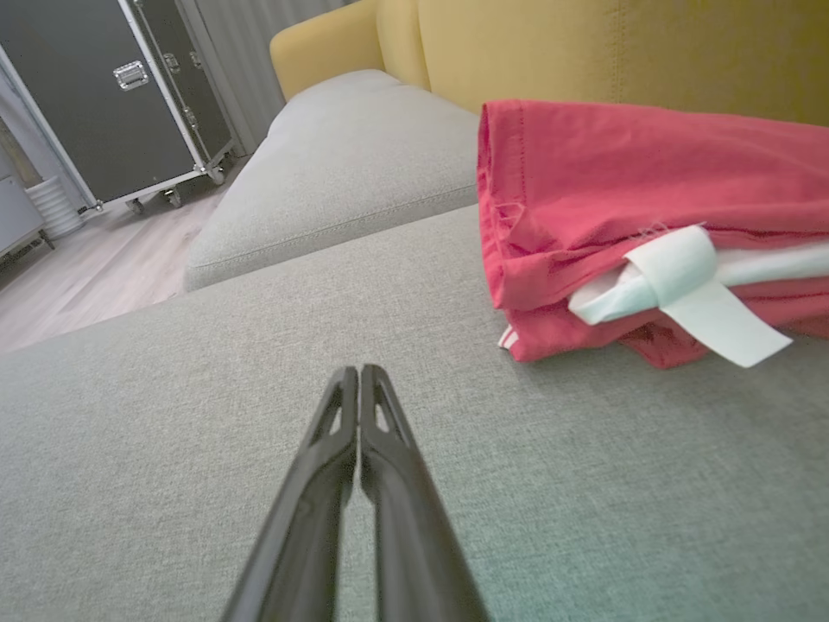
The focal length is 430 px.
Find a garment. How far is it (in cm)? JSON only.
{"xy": [601, 174], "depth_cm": 20.1}
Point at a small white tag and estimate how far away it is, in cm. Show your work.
Pixel: (674, 257)
Edge pixels: (657, 237), (755, 363)
Span in the image = √((755 − 657)² + (363 − 237)²) = 160 px
Physical span ≈ 5.5 cm
Depth = focal length × physical span / span in the image = 430 × 5.5 / 160 = 14.8 cm
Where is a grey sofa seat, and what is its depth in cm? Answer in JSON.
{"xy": [359, 167], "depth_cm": 63.3}
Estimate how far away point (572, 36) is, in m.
0.48
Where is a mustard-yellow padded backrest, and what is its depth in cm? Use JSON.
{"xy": [747, 57], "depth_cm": 41.8}
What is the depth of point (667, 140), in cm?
19.3
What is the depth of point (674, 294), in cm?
15.4
